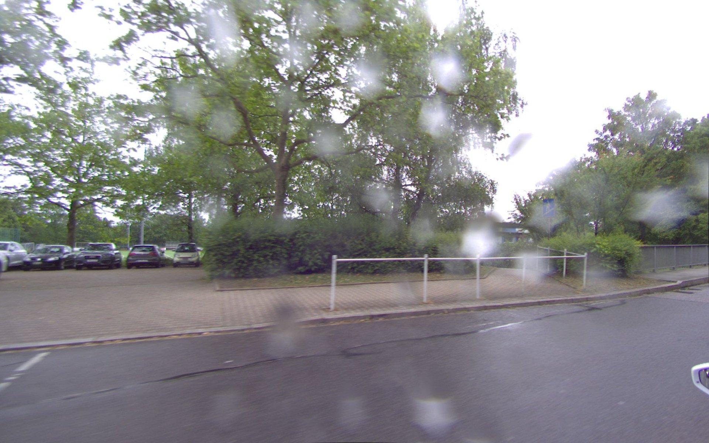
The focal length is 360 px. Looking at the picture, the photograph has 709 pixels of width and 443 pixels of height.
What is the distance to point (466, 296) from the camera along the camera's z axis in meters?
8.44

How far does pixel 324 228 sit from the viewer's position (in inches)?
468

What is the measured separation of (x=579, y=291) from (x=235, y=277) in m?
9.18

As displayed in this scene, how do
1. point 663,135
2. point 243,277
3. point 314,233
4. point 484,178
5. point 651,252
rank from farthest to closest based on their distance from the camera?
point 663,135 → point 484,178 → point 651,252 → point 314,233 → point 243,277

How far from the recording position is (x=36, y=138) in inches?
854

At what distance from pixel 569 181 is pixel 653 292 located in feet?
14.6

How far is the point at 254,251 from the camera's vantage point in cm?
1060

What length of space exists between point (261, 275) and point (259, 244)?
881 millimetres

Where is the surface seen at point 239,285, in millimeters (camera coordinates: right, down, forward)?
(-3143, 1587, 9738)

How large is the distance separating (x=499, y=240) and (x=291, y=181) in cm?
2511

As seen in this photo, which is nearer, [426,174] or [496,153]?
[496,153]

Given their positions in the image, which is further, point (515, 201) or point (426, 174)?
point (515, 201)

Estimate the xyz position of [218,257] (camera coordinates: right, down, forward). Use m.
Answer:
(-3.98, 0.92, 10.41)

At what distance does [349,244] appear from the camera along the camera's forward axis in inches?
469

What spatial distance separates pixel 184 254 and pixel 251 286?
627 inches

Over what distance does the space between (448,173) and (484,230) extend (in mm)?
24462

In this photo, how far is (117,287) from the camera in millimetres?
9291

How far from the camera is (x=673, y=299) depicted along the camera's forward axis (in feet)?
27.8

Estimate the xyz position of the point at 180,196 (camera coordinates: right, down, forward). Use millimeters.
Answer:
(-11800, -1779, 24273)

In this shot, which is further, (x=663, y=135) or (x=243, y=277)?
(x=663, y=135)

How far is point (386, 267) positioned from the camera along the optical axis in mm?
11744

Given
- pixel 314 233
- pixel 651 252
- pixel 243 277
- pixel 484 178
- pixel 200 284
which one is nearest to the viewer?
pixel 200 284

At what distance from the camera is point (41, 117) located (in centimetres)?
2160
